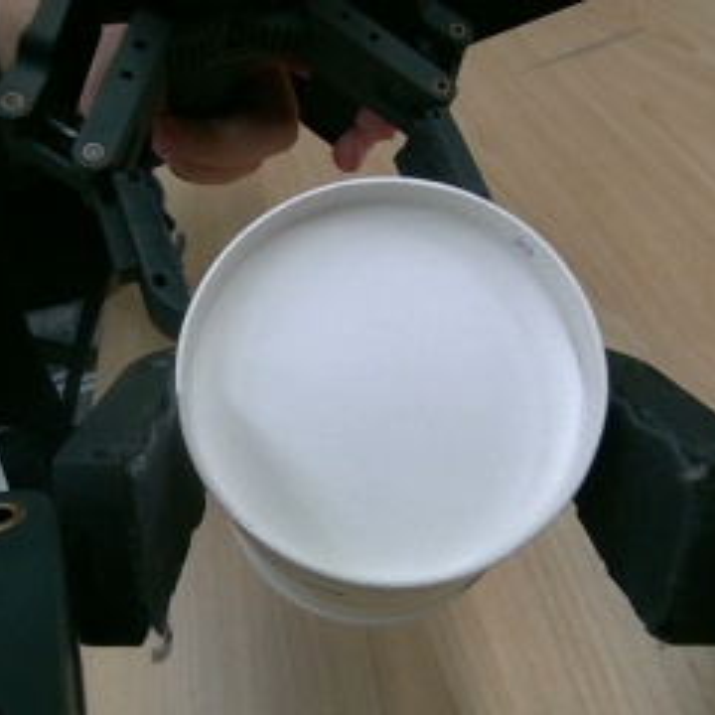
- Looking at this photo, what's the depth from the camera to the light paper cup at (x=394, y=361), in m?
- 0.082 metres
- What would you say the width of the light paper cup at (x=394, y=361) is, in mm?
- 52 millimetres
